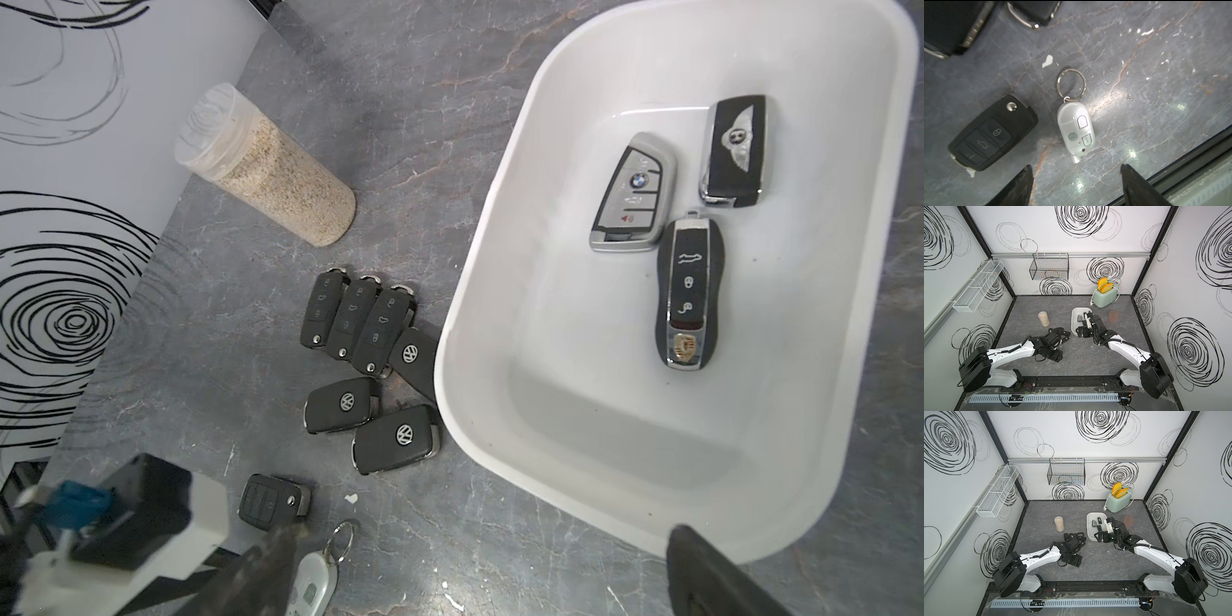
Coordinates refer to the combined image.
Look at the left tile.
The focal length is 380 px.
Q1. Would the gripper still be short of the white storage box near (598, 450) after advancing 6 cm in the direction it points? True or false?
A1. true

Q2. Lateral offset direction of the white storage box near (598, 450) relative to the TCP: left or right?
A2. Right!

